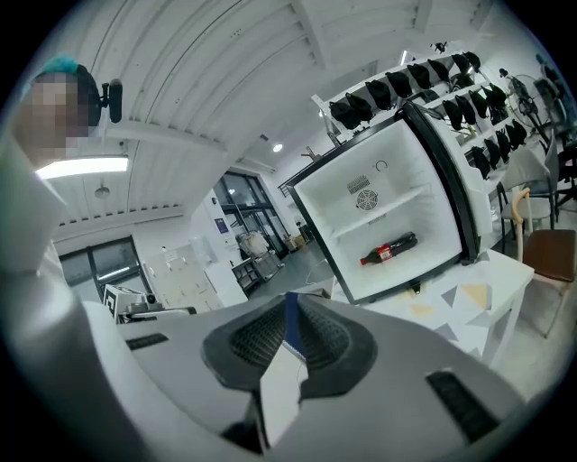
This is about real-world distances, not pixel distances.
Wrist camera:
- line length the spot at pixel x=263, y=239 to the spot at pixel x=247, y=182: 2.76 metres
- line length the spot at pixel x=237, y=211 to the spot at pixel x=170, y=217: 2.39 metres
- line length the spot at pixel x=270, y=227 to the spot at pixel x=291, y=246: 1.16 metres
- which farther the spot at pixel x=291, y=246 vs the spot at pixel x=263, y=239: the spot at pixel x=291, y=246
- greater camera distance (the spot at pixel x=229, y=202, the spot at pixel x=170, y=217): the spot at pixel x=229, y=202
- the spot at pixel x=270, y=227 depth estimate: 5.46 metres
